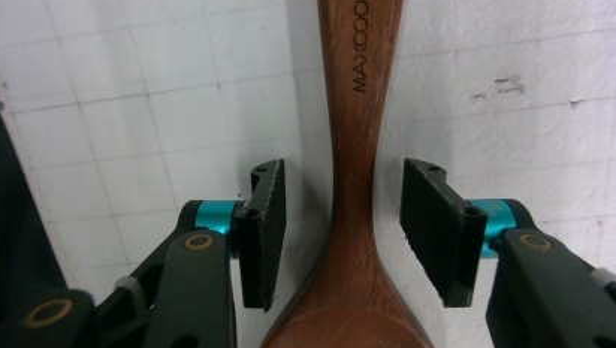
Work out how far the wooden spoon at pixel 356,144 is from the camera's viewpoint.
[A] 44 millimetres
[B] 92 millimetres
B
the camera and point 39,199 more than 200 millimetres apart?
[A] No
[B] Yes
A
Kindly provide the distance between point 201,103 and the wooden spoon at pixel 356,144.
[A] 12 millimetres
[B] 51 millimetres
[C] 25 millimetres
B
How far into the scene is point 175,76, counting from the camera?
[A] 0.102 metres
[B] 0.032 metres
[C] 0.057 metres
A
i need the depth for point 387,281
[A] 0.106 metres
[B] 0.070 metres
A
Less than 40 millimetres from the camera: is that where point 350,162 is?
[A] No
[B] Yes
A
